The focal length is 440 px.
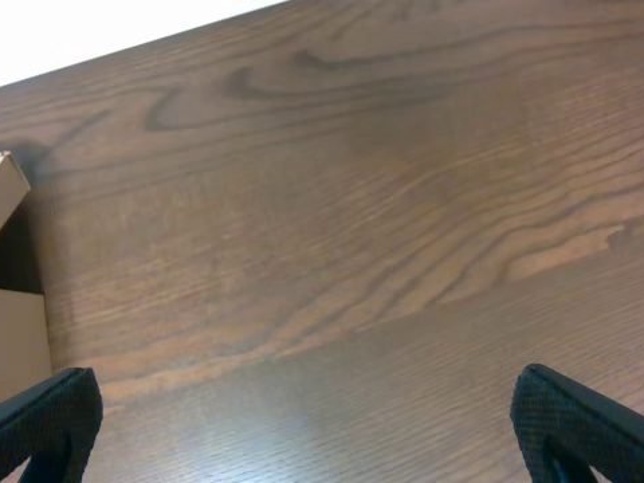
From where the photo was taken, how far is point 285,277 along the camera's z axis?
40.4 centimetres

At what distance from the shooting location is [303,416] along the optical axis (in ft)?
1.241

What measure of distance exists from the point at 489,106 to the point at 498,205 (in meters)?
0.104

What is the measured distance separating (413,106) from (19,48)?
1.297 ft

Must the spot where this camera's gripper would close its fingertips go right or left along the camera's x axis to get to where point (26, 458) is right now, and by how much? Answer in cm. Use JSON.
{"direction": "left", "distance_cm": 4.6}

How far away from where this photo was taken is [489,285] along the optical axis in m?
0.404

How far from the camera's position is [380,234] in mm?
413

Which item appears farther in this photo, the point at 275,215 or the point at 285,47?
the point at 285,47

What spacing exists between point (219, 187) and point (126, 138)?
111mm

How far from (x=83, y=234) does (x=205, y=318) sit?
0.484ft

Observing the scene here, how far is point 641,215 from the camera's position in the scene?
0.419m

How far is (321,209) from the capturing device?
41.7cm

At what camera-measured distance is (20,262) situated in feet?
1.325

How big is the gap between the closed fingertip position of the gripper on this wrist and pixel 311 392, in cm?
30.4

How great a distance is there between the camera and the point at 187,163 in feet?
1.399

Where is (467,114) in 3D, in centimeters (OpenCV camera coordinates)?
(14.5, -12.7, 43.9)

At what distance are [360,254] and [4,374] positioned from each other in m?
0.310

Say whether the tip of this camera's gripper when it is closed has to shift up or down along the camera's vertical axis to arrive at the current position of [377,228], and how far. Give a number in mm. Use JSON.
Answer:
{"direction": "up", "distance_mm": 46}

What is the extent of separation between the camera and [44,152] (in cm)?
42.8

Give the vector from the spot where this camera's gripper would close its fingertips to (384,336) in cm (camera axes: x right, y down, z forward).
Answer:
(6.0, 5.0, 29.8)

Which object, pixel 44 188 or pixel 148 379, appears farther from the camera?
pixel 44 188

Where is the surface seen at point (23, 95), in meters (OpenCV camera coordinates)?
(-0.315, -0.153, 0.441)

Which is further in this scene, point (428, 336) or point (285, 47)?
point (285, 47)

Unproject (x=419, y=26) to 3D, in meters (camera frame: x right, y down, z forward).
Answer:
(0.102, -0.227, 0.460)

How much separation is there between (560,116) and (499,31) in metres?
0.109
